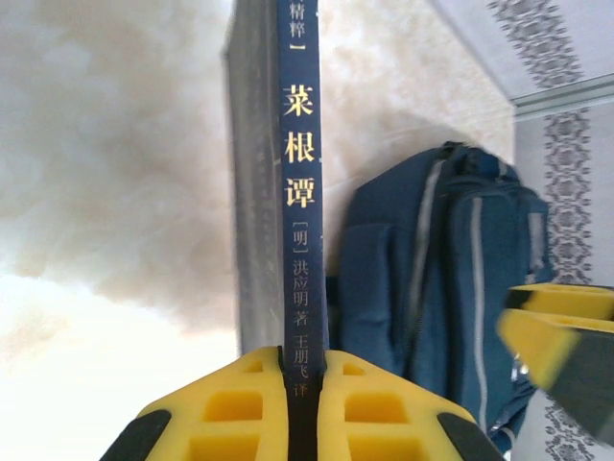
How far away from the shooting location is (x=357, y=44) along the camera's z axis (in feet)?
1.18

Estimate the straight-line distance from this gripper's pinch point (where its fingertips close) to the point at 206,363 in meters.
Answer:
0.16

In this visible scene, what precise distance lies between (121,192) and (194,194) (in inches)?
1.71

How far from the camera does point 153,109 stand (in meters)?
0.21

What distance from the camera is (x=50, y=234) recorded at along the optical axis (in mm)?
177

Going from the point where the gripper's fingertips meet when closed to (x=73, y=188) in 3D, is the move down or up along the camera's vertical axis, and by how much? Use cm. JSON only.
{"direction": "up", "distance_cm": 5.6}

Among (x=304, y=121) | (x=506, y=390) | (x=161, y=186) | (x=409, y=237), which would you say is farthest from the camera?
(x=506, y=390)

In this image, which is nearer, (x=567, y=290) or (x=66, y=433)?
(x=66, y=433)

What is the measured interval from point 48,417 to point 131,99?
16.4 centimetres

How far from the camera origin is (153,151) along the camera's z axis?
21.4 centimetres

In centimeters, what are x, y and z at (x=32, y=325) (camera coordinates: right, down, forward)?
(-12.3, 4.2, 17.1)

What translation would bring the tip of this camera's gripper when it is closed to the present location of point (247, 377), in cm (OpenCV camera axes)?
(-1.1, -0.5, -1.8)

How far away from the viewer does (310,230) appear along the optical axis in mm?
75

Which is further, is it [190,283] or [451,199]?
[451,199]

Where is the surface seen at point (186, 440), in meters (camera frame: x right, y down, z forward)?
(-0.017, 0.031, 0.056)

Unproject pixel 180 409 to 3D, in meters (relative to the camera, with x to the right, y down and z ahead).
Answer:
(-0.020, 0.030, 0.064)

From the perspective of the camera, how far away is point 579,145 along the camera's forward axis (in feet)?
2.32

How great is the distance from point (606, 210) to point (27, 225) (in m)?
0.83

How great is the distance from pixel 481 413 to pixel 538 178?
56.9 centimetres

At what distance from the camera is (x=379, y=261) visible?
26.9cm

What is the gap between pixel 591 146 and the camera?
0.69 meters

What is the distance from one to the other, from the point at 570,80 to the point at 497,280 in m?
0.54

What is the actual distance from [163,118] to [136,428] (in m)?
0.20

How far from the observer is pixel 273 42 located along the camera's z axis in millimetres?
76

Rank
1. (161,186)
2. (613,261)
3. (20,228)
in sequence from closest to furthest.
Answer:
(20,228), (161,186), (613,261)

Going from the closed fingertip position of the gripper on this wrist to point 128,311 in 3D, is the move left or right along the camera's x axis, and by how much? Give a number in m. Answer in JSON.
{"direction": "left", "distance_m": 0.093}

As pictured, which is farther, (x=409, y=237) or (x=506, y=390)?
(x=506, y=390)
